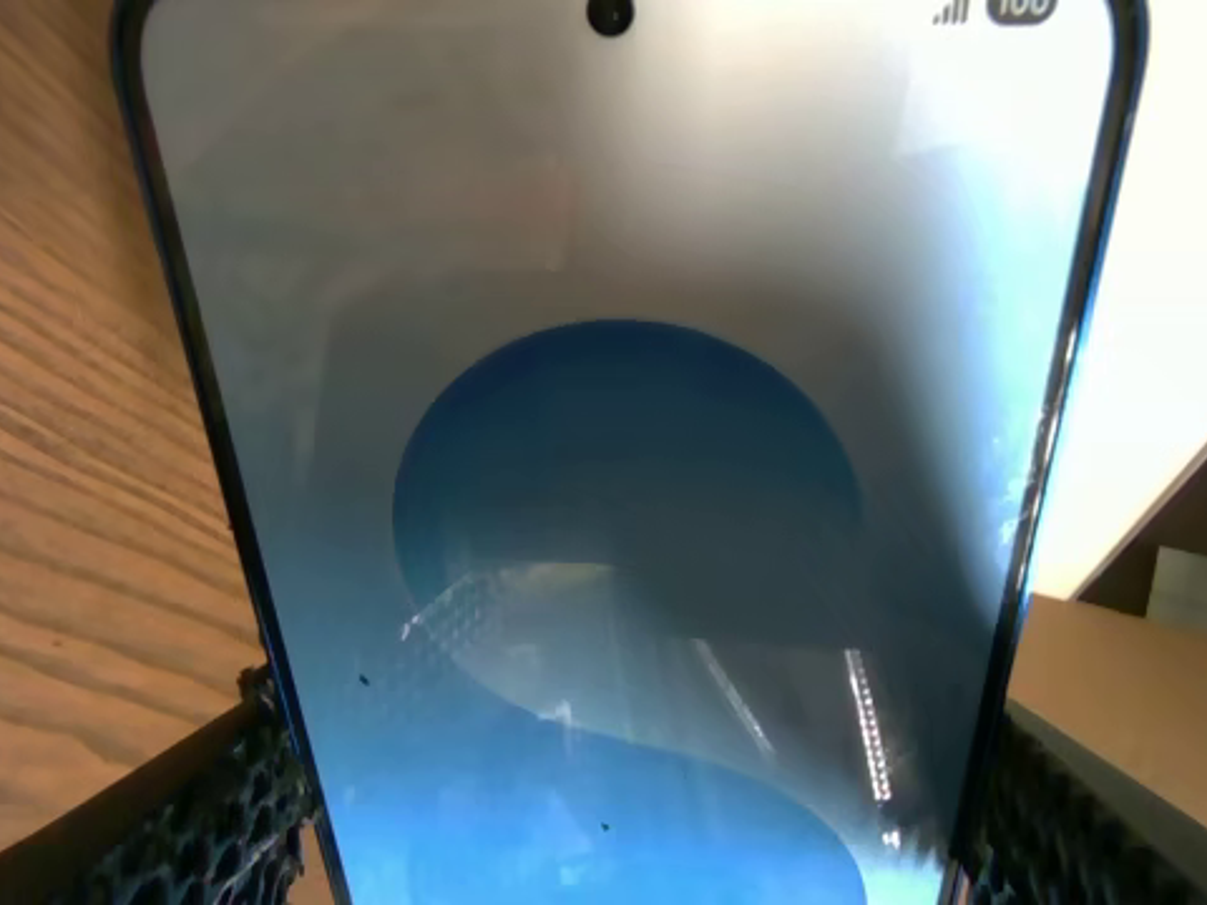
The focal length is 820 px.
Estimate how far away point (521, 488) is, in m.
0.076
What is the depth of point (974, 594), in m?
0.078
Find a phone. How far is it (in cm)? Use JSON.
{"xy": [632, 262], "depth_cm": 6.8}
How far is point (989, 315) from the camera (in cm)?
6.7
